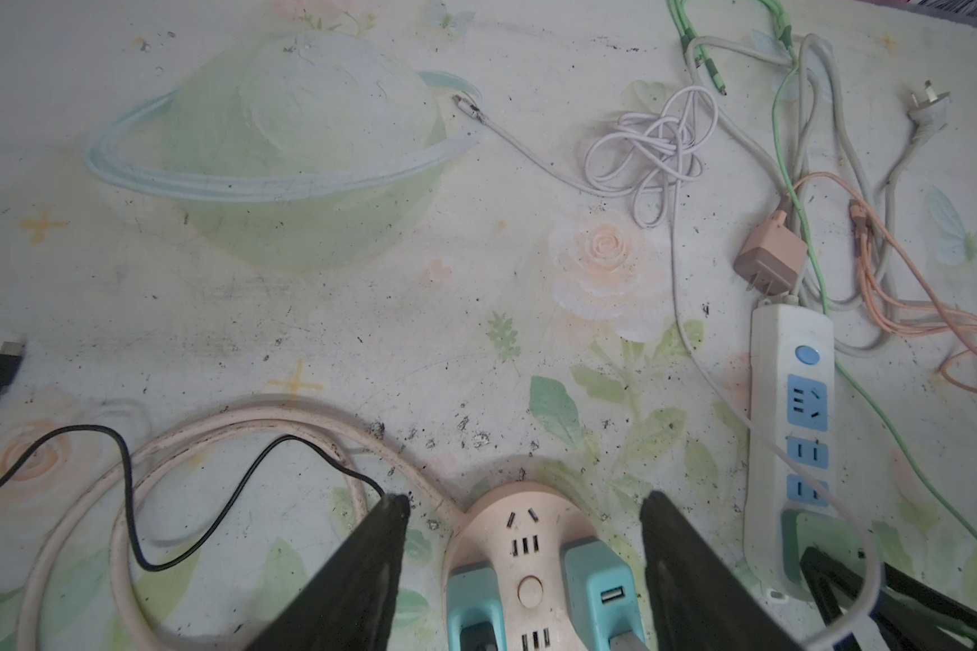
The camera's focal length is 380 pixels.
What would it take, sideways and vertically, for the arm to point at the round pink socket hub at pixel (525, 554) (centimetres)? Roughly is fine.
0 cm to the right / 14 cm down

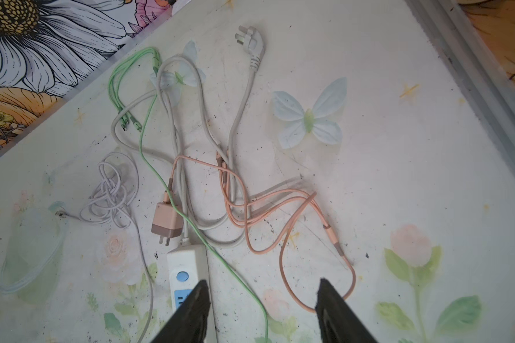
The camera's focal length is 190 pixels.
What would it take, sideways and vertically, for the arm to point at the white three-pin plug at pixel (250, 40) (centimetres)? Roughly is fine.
1 cm to the left / 13 cm up

